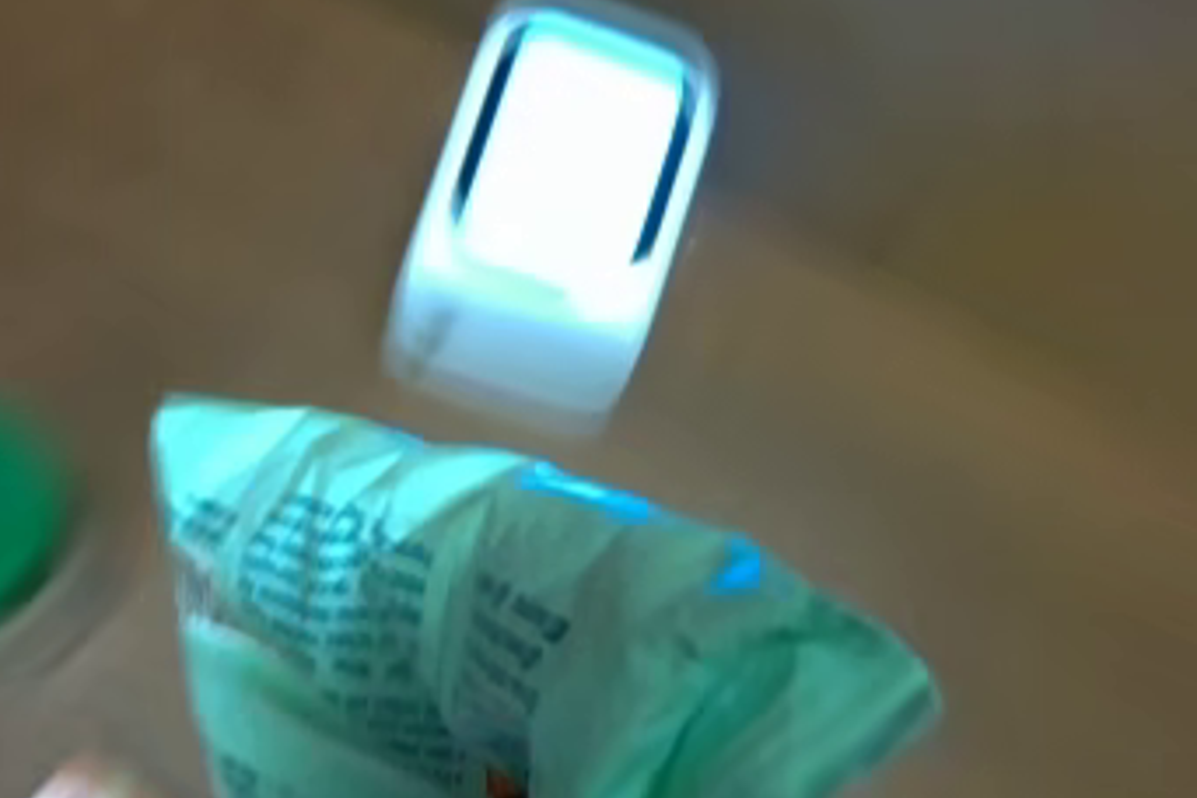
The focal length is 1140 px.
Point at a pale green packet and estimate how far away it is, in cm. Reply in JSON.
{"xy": [526, 677], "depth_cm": 8.6}
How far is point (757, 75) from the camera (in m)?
0.472
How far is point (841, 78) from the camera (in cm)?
45.4
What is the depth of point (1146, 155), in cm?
41.9
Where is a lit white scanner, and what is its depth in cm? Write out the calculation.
Location: (554, 187)
Edges: (487, 409), (625, 5)
Size in pixels = sqrt((625 - 487)^2 + (409 - 5)^2) = 427 px
Real size ≈ 15.8 cm
Distance = focal length * real size / size in pixels = 1140 * 15.8 / 427 = 42.2 cm
